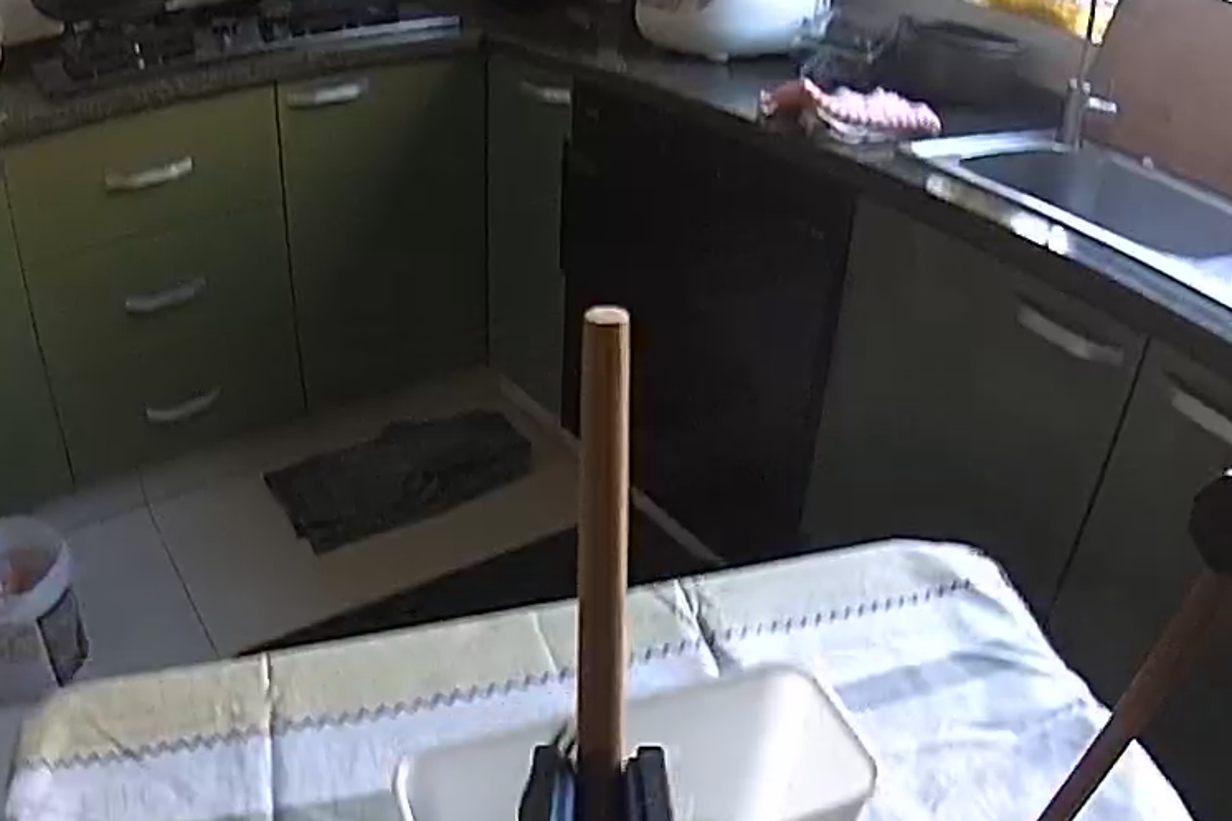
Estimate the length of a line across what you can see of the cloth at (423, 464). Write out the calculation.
Physical size ≈ 47.9 cm
Edges: (289, 518), (515, 428)
Size in pixels = sqrt((515 - 289)^2 + (518 - 428)^2) = 243 px
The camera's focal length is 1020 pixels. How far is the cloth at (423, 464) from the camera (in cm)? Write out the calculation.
Distance = focal length * physical size / size in pixels = 1020 * 47.9 / 243 = 201.1 cm
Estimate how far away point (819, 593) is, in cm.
60.9
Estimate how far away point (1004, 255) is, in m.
0.968
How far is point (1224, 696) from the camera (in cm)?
88.6
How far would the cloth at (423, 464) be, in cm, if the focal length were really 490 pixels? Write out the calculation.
Distance = focal length * physical size / size in pixels = 490 * 47.9 / 243 = 96.6 cm
